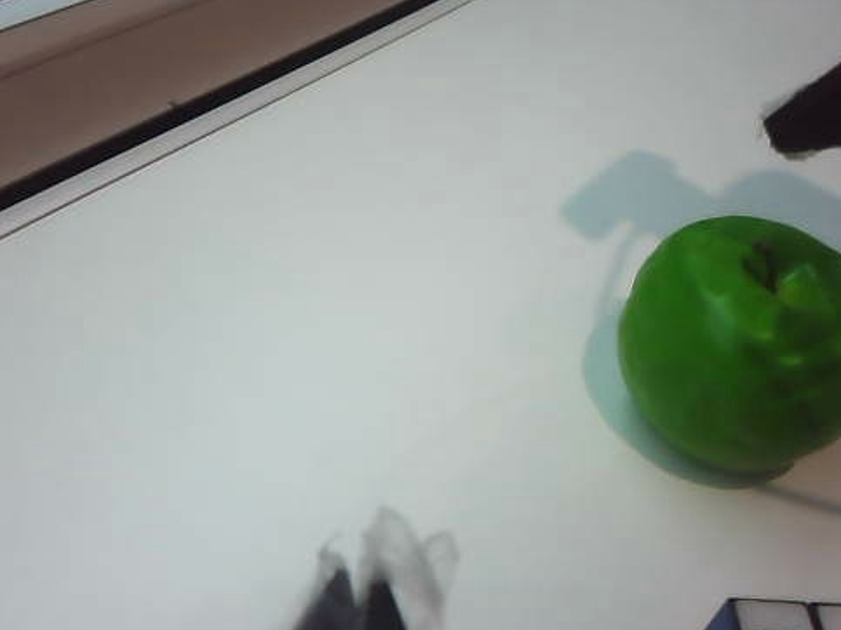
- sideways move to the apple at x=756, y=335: Right: 100mm.
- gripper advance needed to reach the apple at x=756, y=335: 128mm.
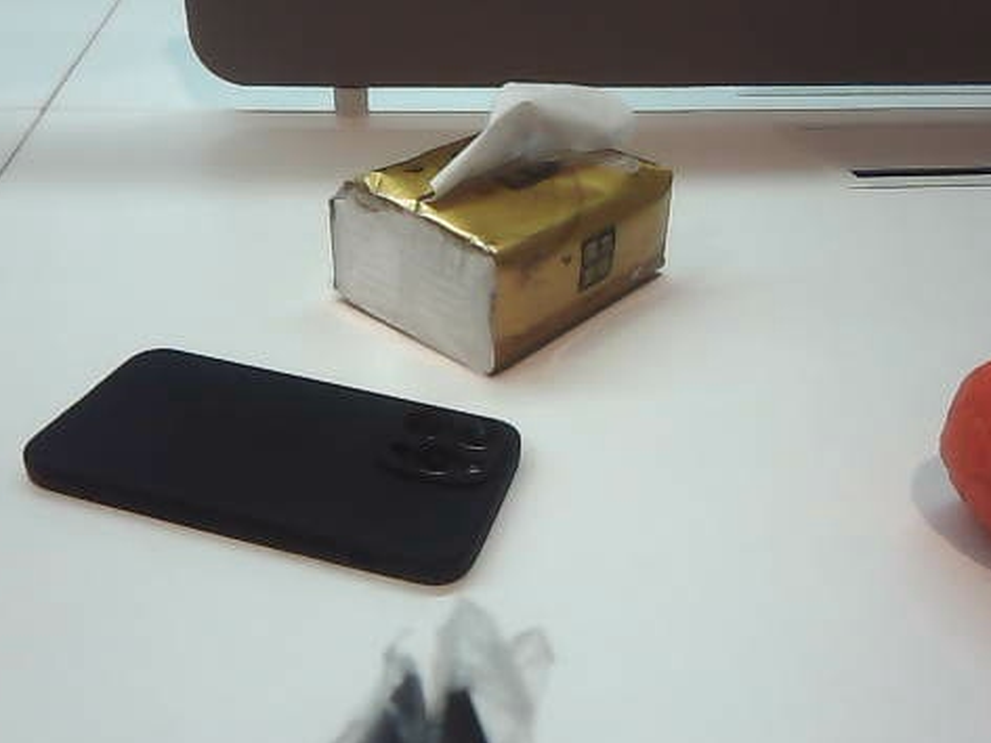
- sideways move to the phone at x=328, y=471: Left: 59mm.
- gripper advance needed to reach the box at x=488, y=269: 274mm.
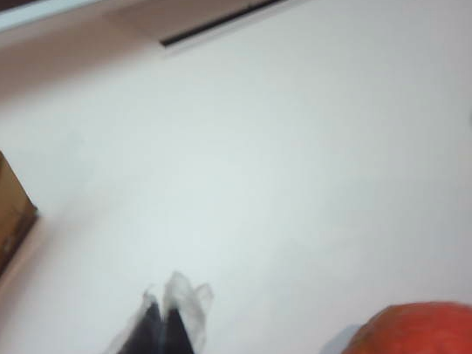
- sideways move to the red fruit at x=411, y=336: Right: 73mm.
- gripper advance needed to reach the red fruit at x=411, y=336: 16mm.
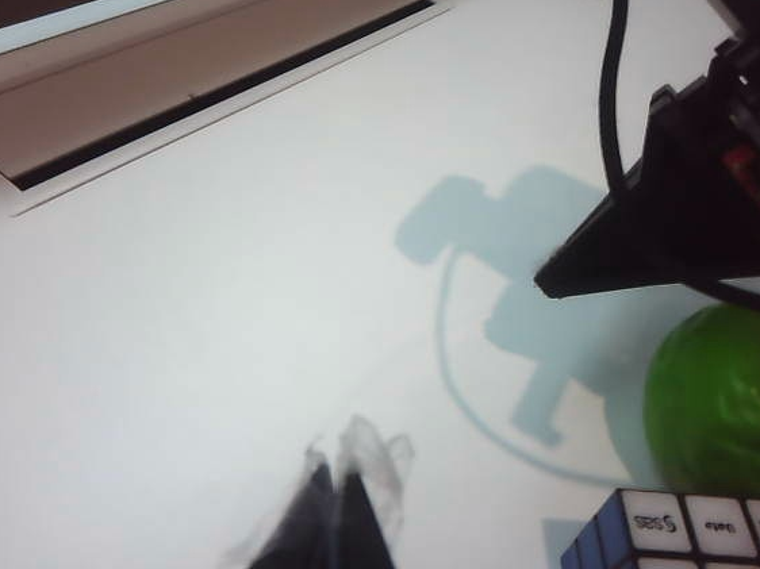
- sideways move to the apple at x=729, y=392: Right: 120mm.
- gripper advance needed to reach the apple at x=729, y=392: 93mm.
